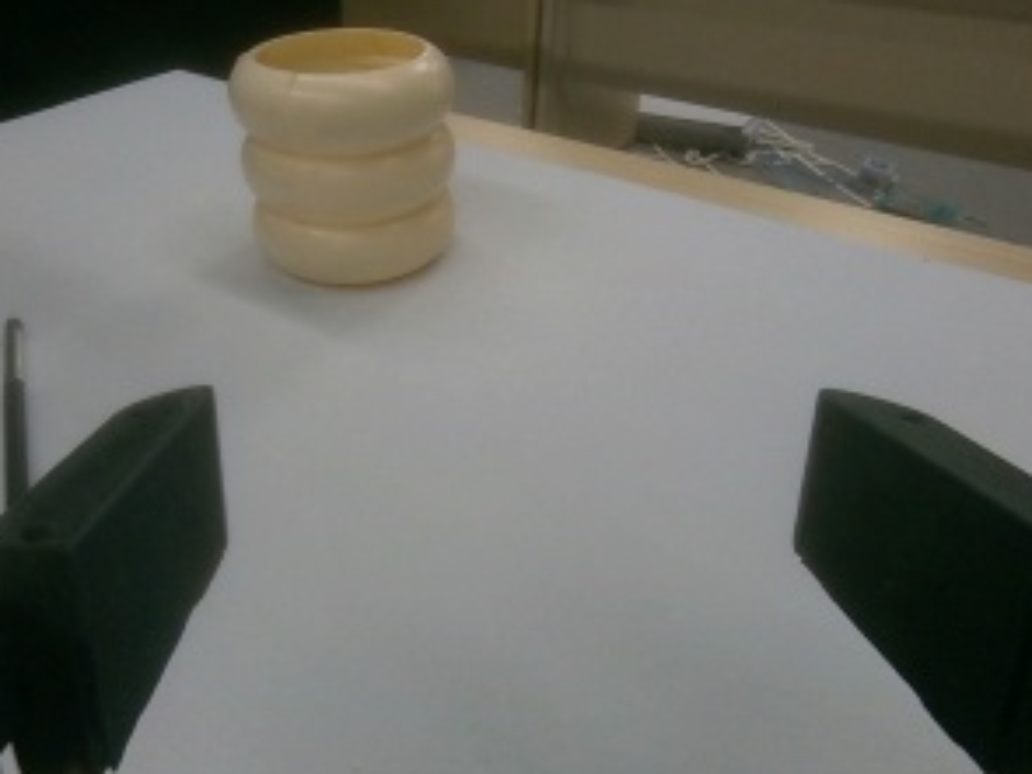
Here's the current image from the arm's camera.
Question: check: width of the cream ringed pot at pixel x=341, y=92 < 5.8 cm?
Answer: No

